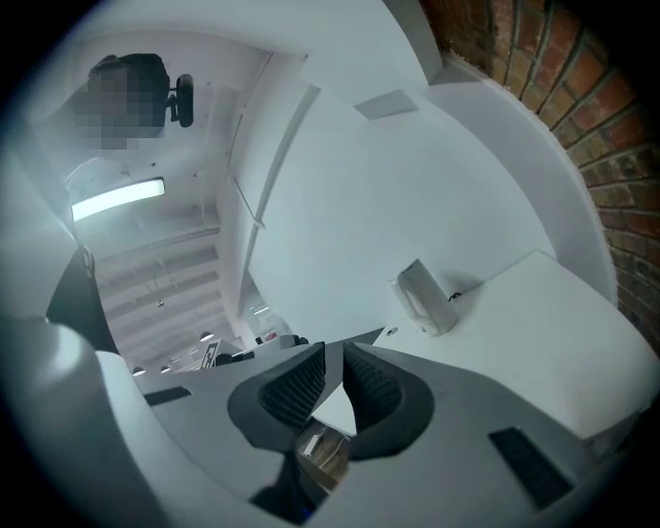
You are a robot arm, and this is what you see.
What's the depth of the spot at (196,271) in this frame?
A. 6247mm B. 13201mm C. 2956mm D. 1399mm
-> C
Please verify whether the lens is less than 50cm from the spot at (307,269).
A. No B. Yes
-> A
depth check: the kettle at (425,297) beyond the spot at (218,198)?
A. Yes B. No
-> B
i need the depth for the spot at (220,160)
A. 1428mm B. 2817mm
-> A
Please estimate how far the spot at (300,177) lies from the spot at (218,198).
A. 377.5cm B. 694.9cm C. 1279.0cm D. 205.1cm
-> D
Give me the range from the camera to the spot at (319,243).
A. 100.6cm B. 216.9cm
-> A
